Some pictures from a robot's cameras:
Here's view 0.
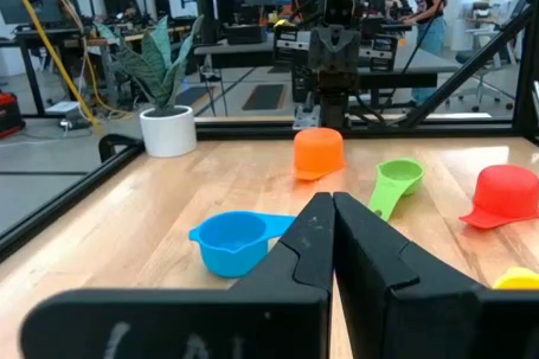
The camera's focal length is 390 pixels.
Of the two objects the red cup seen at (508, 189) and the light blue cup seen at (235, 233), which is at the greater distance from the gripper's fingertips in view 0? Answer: the red cup
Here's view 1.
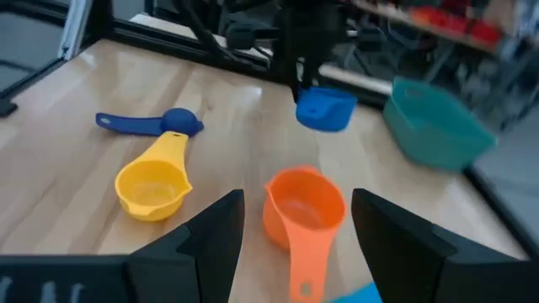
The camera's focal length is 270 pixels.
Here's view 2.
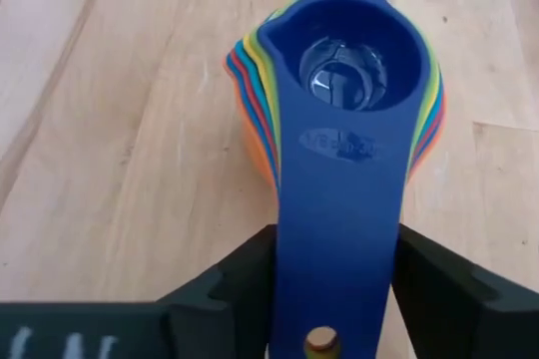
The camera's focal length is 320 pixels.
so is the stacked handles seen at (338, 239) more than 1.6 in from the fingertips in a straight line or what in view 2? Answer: nope
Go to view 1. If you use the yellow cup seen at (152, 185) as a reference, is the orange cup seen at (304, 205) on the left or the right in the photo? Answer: right
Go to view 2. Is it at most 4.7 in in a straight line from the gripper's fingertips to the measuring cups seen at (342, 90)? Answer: yep
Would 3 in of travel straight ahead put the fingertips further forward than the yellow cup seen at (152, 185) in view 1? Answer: nope
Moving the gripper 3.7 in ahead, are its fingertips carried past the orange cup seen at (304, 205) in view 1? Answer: nope
